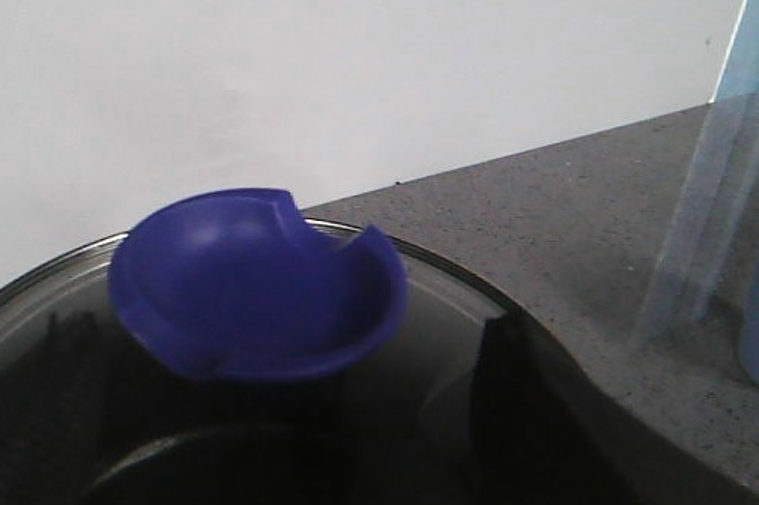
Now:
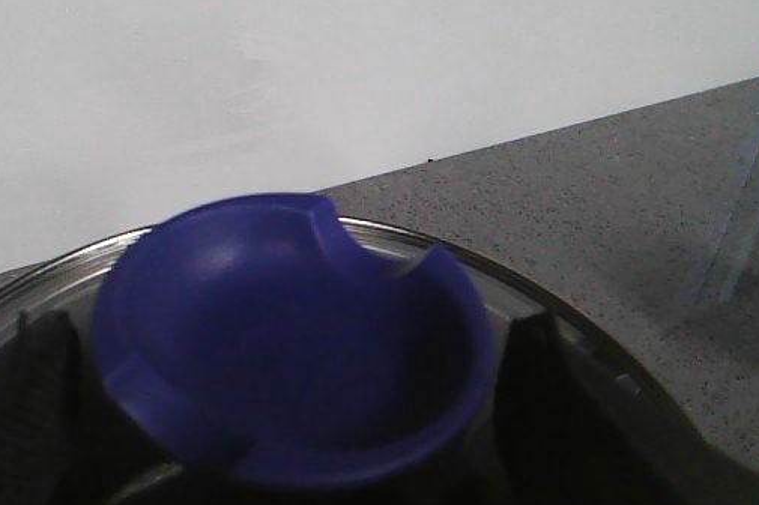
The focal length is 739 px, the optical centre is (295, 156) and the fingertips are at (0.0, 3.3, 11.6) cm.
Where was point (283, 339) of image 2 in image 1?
[253, 295]
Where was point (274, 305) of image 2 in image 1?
[246, 272]
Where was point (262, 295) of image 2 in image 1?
[237, 265]
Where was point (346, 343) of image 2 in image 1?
[301, 297]
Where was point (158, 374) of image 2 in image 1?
[159, 312]
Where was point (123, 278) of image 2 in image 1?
[130, 250]
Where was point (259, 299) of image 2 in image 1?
[234, 268]
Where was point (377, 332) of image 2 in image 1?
[325, 288]
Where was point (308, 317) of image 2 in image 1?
[272, 280]
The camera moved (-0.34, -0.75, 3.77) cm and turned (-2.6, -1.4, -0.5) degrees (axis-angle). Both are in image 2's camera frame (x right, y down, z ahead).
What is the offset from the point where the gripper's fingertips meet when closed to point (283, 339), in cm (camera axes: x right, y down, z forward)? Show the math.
Match in image 1: (253, 295)
Lens distortion: small
Corrected for the turn = (253, 295) rotated by (2.6, 1.4, 0.5) degrees = (270, 260)
Disparity in y = 260 - 339 = -79 px
Pixels from centre = 260 - 156 = 104 px
Depth = (focal length × move down - pixels from centre × move ahead) / disparity = (739 × (-0.75) - 104 × 3.77) / (-79) = (-554.25 - 392.08) / (-79) = -946.33 / (-79) = 12.0 cm
Right of the camera = (x - centre x) × depth / focal length = (283 - 295) × 12.0 / 739 = -0.2 cm
Down from the camera = (y - centre y) × depth / focal length = (339 - 156) × 12.0 / 739 = 3.0 cm
From the fingertips = (right, down, depth) - fingertips = (-0.2, 3.0, 12.0) - (0.0, 3.3, 11.6) = (-0.2, -0.3, 0.4) cm
Between the fingers? yes
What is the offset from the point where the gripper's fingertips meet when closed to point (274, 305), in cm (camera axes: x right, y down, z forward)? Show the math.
Match in image 1: (246, 272)
Lens distortion: small
Corrected for the turn = (246, 272) rotated by (2.6, 1.4, 0.5) degrees = (263, 237)
Disparity in y = 237 - 305 = -68 px
Pixels from centre = 237 - 156 = 81 px
Depth = (focal length × move down - pixels from centre × move ahead) / disparity = (739 × (-0.75) - 81 × 3.77) / (-68) = (-554.25 - 305.37) / (-68) = -859.62 / (-68) = 12.6 cm
Right of the camera = (x - centre x) × depth / focal length = (274 - 295) × 12.6 / 739 = -0.4 cm
Down from the camera = (y - centre y) × depth / focal length = (305 - 156) × 12.6 / 739 = 2.5 cm
From the fingertips = (right, down, depth) - fingertips = (-0.4, 2.5, 12.6) - (0.0, 3.3, 11.6) = (-0.4, -0.8, 1.0) cm
Between the fingers? maybe
